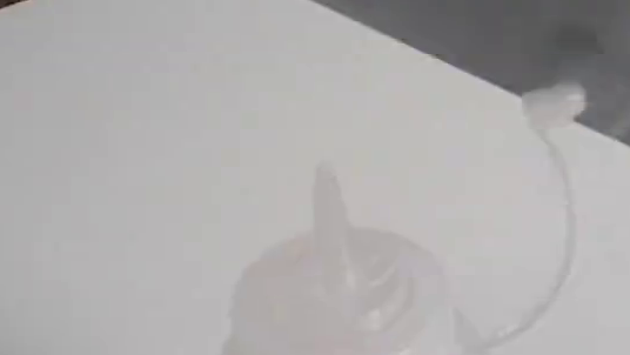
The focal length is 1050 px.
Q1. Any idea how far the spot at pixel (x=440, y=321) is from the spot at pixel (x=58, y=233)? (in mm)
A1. 221

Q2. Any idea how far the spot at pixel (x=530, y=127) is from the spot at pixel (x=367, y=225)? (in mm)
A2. 144

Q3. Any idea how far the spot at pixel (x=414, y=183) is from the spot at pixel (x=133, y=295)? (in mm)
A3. 177

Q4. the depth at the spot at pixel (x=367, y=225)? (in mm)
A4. 577

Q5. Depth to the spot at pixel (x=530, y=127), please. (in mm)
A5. 656

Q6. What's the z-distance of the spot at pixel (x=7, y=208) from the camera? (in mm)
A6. 607

